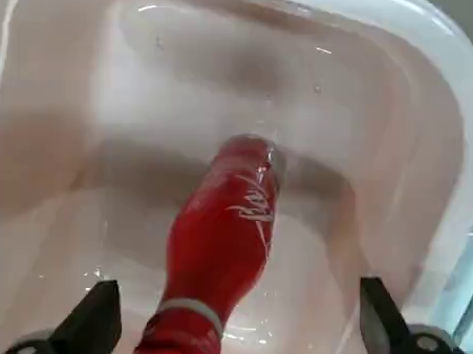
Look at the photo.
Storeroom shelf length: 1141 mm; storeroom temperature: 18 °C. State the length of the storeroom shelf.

The storeroom shelf is 1141 mm long.

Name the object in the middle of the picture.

A red bottle

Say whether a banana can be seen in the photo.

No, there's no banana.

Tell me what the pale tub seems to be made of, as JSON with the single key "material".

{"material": "plastic"}

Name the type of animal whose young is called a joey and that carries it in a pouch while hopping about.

A kangaroo or wallaby

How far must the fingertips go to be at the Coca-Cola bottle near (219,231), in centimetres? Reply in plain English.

Something like 3.7 cm.

